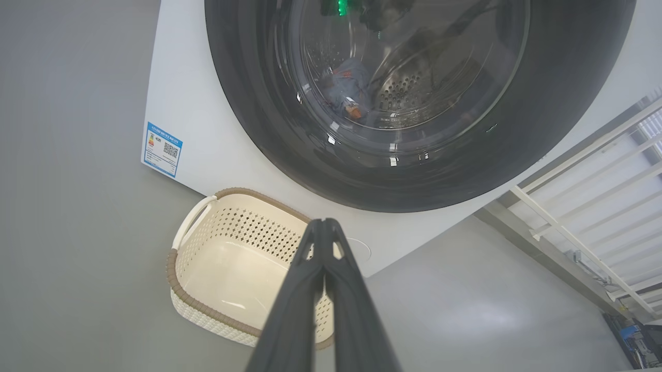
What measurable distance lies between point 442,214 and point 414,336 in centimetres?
38.9

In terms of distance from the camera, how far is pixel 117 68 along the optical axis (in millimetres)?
651

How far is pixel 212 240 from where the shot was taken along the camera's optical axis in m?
0.514

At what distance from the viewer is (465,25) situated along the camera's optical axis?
300 mm

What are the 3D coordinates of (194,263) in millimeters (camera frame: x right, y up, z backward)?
(-264, -122, -471)

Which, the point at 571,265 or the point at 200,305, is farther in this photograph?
the point at 571,265

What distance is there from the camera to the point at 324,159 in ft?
1.336

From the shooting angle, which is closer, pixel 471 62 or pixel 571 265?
pixel 471 62

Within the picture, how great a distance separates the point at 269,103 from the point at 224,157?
0.166 meters

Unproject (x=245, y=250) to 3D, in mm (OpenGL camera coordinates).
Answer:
(-192, -112, -551)

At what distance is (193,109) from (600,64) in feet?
1.822

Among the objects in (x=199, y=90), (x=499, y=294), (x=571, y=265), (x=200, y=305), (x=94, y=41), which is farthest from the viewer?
(x=571, y=265)

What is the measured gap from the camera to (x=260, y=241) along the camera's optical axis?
554 mm

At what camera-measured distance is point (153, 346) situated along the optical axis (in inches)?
14.54

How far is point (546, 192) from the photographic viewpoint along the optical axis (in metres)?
1.441

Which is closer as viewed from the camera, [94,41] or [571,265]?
[94,41]

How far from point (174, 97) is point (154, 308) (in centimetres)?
34.7

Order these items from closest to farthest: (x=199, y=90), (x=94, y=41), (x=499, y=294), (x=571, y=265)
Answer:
(x=199, y=90)
(x=94, y=41)
(x=499, y=294)
(x=571, y=265)

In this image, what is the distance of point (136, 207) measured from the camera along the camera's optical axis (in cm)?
47.8

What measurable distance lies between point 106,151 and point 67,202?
14.1 cm

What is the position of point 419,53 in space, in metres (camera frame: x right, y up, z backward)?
(0.116, 0.198, -0.338)

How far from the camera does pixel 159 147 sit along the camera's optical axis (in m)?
0.475

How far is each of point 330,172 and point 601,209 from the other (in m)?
1.637
